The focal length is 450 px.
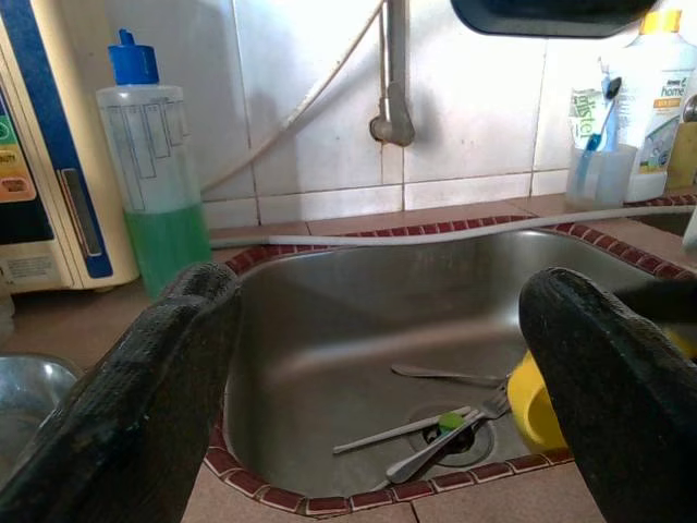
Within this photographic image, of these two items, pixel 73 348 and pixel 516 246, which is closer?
pixel 73 348

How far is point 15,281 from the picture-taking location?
33.0 centimetres

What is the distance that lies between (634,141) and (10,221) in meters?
0.653

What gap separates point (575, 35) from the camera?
53.7 cm

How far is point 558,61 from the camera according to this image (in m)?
0.555

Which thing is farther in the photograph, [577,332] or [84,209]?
[84,209]

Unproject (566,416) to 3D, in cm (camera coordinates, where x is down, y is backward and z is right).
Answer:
(3.0, -8.4, 4.2)

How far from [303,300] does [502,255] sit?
0.791 feet

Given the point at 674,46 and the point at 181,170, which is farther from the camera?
the point at 674,46

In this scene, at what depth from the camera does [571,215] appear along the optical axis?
0.505 metres

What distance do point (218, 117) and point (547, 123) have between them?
42.1cm

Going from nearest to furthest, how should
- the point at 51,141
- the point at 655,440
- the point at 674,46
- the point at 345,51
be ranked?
the point at 655,440 → the point at 51,141 → the point at 345,51 → the point at 674,46

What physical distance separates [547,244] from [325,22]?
353 millimetres

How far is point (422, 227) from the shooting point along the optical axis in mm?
517

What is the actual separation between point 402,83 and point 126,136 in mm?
327

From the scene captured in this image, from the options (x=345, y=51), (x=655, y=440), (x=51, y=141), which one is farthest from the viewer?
(x=345, y=51)

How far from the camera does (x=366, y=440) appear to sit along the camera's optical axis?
41.4cm

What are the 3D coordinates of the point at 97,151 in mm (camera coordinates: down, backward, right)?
(-80, -314, -183)

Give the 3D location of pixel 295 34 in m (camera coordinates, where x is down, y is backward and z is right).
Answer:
(-0.247, -0.472, -0.060)

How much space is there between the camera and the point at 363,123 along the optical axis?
52.2 centimetres

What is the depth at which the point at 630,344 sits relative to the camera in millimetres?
69

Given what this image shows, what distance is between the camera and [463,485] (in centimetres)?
20.0

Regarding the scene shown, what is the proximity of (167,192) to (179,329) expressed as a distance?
286 mm
